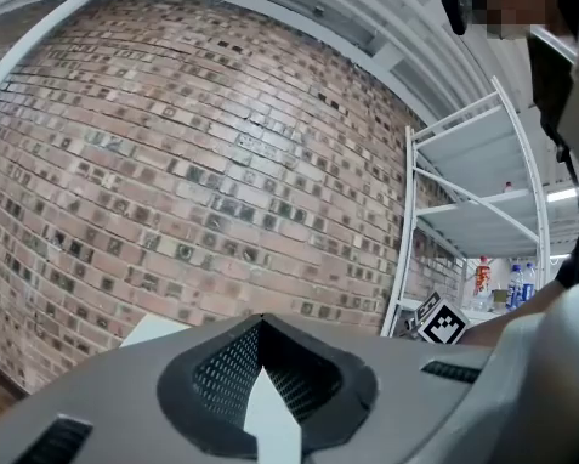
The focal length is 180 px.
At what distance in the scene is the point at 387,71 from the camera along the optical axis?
107.1 centimetres

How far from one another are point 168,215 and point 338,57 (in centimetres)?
130.8

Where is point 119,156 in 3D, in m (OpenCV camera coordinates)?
(-0.543, -0.241, 0.410)

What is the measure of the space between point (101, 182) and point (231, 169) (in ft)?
1.436

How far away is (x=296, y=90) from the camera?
2.308 feet

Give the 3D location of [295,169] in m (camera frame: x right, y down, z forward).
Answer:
(0.026, -0.234, 0.665)

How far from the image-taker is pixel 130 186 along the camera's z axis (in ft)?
1.404

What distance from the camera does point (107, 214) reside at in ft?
1.292

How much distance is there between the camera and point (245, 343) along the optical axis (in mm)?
84

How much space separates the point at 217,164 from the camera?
548 millimetres

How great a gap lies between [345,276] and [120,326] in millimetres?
807

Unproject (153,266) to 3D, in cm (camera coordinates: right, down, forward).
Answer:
(-39.7, 11.0, 45.1)

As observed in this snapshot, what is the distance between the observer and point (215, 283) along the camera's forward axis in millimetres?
525

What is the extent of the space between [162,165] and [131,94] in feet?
1.156

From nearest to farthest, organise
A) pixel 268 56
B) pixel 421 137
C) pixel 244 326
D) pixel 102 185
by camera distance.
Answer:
pixel 244 326, pixel 102 185, pixel 268 56, pixel 421 137

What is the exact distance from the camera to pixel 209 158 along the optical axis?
1.762ft

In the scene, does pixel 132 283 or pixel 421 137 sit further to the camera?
pixel 421 137

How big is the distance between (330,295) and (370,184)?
534 millimetres

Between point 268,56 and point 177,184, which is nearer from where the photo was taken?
point 177,184

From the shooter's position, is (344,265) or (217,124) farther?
(344,265)

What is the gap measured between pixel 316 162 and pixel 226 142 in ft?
1.170

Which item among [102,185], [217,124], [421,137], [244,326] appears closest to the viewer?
[244,326]

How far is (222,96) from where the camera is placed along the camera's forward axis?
56.4 cm
